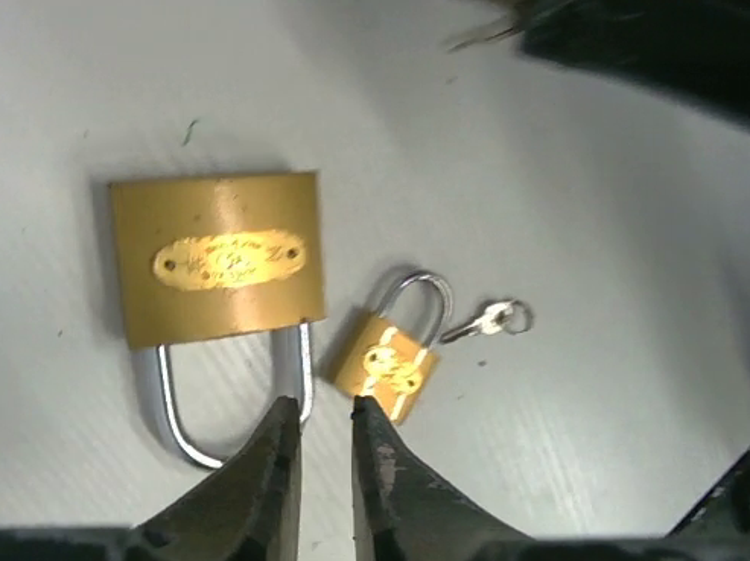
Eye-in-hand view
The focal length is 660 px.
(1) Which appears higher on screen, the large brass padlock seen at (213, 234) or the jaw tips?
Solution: In the image, the large brass padlock seen at (213, 234) appears higher than the jaw tips.
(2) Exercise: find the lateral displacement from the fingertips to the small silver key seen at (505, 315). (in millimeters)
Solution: 76 mm to the right to line up with the small silver key seen at (505, 315).
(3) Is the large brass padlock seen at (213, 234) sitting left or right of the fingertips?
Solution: Looks like left.
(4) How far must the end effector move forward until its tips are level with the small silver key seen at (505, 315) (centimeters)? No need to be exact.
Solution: Close to 10 cm.
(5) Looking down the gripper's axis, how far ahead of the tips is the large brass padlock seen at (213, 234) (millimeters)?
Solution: Around 68 mm to go.
